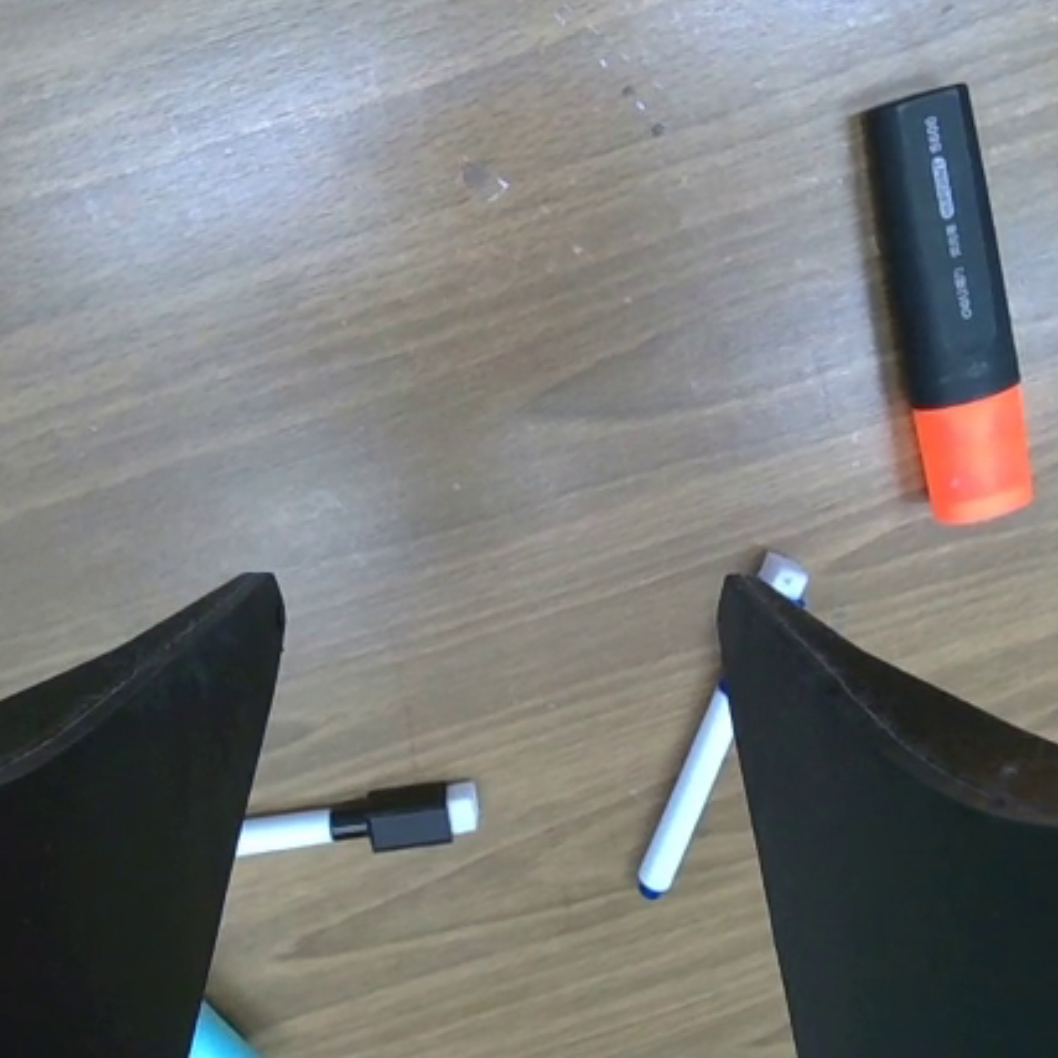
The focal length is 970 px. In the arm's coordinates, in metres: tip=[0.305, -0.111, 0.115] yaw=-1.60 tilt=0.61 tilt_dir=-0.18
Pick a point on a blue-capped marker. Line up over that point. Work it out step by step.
Blue-capped marker: pixel (667, 848)
Where the gripper would land: (472, 443)
Offset right in the image ~ 0.054 m
Offset up in the image ~ -0.120 m
Image right, in the arm's axes = (cos(yaw), sin(yaw)) = (cos(-1.60), sin(-1.60)) = (-0.029, -1.000)
Image up, in the arm's axes = (-sin(yaw), cos(yaw)) = (1.000, -0.029)
Move = offset right * image right + offset up * image up = 0.054 * (-0.029, -1.000) + (-0.120) * (1.000, -0.029) = (-0.122, -0.051) m
New position = tip + move = (0.305, -0.111) + (-0.122, -0.051) = (0.183, -0.162) m
Distance to move = sqrt((-0.122)**2 + (-0.051)**2) = 0.132 m
Lined up before the move (within 0.02 m)? 0.132 >= 0.02, so no
